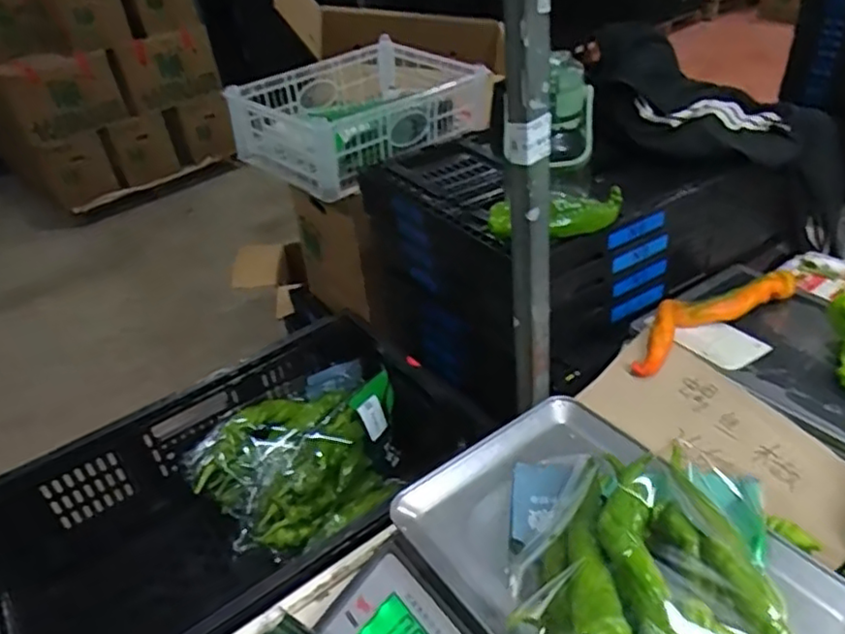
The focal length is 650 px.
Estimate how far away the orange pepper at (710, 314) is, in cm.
80.9
